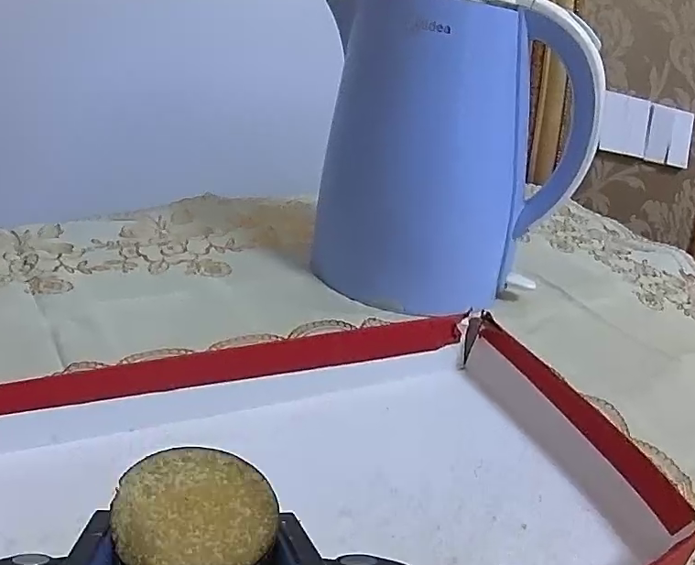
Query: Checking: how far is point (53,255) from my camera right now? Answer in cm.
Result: 49
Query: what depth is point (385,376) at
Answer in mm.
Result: 381
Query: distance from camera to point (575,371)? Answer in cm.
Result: 44
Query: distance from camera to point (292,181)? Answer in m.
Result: 1.11
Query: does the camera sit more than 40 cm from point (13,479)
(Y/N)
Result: N
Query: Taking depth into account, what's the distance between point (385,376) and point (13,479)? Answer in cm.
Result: 21
